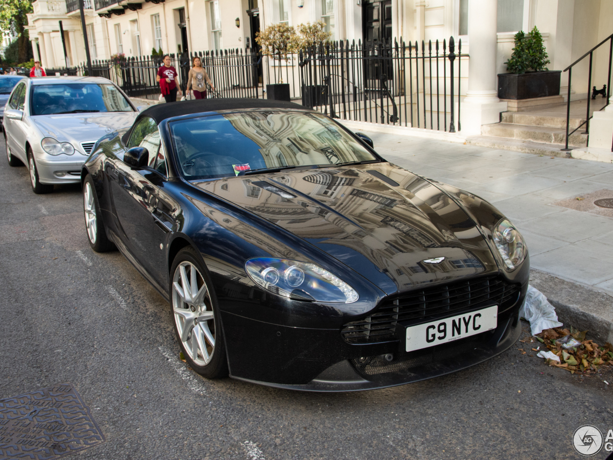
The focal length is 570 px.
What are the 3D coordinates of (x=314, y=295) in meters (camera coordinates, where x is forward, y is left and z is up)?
(2.70, -0.04, -0.31)

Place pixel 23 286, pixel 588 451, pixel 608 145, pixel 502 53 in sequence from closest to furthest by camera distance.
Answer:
pixel 588 451
pixel 23 286
pixel 608 145
pixel 502 53

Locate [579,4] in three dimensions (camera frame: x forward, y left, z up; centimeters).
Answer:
(1147, -551, 454)

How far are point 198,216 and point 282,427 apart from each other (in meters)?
1.28

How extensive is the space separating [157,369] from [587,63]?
1116cm

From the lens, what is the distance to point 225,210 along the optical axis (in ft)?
11.0

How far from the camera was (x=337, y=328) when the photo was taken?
2.68m

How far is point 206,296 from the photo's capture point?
10.5 ft

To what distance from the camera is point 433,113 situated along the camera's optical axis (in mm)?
12803

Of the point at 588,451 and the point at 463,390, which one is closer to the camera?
the point at 588,451

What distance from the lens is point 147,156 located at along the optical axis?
4.23 m

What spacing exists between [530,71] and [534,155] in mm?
2659

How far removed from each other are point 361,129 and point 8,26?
213ft

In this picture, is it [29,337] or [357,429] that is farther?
[29,337]

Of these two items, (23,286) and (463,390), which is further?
(23,286)

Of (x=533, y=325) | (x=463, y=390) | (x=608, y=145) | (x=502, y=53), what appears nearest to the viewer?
(x=463, y=390)

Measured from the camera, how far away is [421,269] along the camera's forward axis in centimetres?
284

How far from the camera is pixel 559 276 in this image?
4.26 meters

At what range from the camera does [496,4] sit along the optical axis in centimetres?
973

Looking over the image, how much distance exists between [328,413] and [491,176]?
5.48m

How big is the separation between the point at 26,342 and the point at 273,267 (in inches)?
82.1

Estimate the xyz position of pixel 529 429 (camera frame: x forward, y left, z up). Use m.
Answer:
(2.80, -1.10, -0.98)

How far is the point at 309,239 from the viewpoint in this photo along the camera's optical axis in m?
2.98
